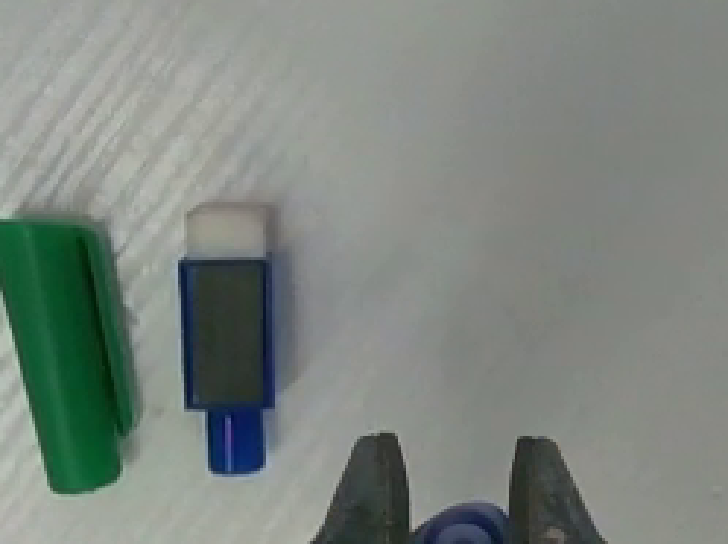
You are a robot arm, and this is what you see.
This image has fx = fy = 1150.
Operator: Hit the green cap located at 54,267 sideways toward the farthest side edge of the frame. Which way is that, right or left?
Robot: Right
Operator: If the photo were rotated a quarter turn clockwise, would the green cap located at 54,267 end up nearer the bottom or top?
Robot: Top
